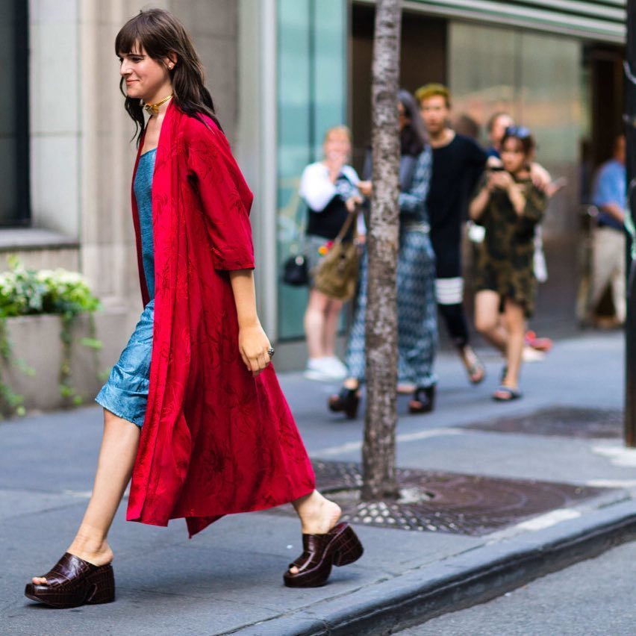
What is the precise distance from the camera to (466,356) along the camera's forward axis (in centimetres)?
1642

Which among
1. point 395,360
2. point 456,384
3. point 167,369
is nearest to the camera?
point 167,369

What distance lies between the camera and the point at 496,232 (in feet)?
51.5

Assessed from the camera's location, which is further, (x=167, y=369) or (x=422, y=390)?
(x=422, y=390)

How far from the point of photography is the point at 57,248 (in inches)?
597

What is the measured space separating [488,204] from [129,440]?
8.86 meters

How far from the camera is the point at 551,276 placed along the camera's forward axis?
76.1 feet

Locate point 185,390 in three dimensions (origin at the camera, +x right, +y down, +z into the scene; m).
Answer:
(-0.42, 0.23, 7.04)

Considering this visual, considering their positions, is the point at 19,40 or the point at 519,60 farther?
the point at 519,60

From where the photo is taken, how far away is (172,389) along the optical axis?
7.02 metres

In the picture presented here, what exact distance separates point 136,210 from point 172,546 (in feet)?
5.98

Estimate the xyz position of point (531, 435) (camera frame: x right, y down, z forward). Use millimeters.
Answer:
(1254, 692, 13199)

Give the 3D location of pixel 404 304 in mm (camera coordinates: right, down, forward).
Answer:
(557, -89, 14486)

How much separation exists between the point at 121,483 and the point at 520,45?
51.1 feet

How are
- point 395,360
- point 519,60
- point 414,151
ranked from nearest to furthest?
point 395,360 < point 414,151 < point 519,60

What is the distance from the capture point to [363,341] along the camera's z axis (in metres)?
13.8

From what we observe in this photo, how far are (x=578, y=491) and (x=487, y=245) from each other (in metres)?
5.43

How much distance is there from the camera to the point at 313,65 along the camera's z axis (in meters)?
18.1

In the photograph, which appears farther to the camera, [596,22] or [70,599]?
[596,22]

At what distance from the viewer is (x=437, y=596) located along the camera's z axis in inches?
307

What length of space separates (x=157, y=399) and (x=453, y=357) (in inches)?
527

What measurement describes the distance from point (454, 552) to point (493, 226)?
24.3 feet

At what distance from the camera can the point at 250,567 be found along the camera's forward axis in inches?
321
